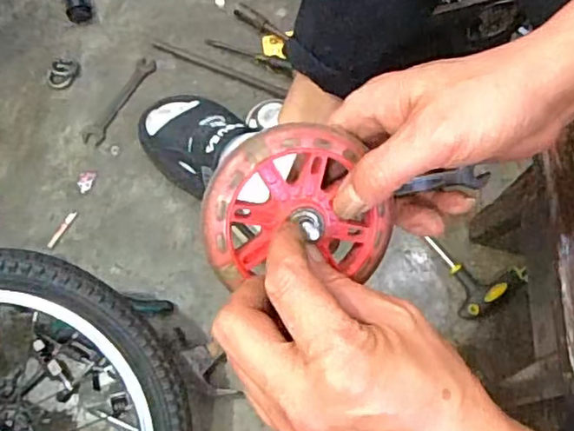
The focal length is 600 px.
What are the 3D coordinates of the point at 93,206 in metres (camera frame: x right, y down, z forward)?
(-0.248, -0.012, 0.770)

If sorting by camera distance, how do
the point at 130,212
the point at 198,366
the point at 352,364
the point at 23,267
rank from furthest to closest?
the point at 130,212 → the point at 198,366 → the point at 23,267 → the point at 352,364

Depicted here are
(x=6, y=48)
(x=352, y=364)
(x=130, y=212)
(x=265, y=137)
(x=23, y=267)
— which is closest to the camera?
(x=352, y=364)

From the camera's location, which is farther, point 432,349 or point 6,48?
point 6,48

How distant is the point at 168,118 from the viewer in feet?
2.433

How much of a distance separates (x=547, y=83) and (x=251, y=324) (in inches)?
7.18

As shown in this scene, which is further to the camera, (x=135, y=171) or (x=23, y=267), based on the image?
(x=135, y=171)

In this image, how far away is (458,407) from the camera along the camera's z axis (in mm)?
260

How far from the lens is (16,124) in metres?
0.813

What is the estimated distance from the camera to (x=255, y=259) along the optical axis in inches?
12.75

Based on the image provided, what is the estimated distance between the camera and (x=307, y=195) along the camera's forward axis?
323mm

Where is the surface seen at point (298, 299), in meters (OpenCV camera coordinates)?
(0.005, 0.036, 0.258)

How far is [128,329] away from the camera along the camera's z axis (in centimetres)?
57.7

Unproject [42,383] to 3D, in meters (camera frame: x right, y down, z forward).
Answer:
(-0.283, 0.194, 0.694)

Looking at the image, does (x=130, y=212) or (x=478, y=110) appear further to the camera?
(x=130, y=212)

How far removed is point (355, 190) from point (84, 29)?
682 millimetres

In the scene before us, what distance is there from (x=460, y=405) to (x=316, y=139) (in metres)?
0.145

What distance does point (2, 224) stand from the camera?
0.760 metres

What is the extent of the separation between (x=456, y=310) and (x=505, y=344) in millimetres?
64

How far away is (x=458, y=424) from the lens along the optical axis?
260mm

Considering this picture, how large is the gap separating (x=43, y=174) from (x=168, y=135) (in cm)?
20.4

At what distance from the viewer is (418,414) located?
256 mm

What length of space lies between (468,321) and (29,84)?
0.653m
